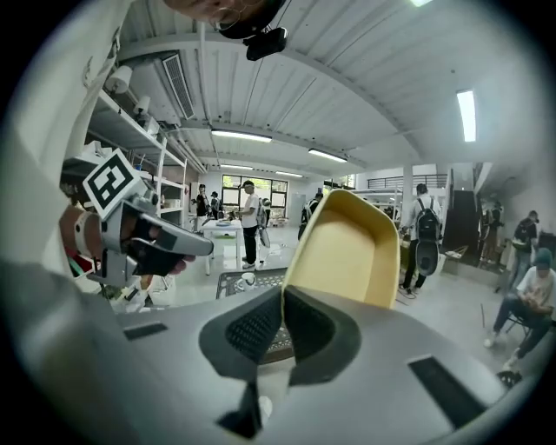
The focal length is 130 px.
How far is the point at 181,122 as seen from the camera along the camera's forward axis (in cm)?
196.3

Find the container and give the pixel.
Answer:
(347, 253)

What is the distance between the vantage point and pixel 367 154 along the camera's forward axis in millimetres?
3191

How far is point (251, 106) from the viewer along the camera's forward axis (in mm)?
1897

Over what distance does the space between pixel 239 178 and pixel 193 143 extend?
2.15m

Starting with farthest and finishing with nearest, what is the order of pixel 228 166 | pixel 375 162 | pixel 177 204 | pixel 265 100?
pixel 228 166 > pixel 375 162 > pixel 177 204 > pixel 265 100

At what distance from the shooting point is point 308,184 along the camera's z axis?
5.59 m

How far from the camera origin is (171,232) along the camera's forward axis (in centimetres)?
13.8

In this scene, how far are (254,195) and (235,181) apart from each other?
334.9cm

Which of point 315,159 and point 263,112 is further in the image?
point 315,159

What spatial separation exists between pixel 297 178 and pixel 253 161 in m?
2.03

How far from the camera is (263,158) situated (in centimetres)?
456.4

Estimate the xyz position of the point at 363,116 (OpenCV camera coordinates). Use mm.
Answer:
(1475, -1885, 1769)

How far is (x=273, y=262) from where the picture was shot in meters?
2.55

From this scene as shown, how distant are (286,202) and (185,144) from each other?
158.51 inches

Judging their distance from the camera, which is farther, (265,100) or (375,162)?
(375,162)

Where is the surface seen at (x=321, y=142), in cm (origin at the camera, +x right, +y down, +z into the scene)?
(104.9, -205.1, 307.0)

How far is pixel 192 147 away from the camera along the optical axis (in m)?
3.48
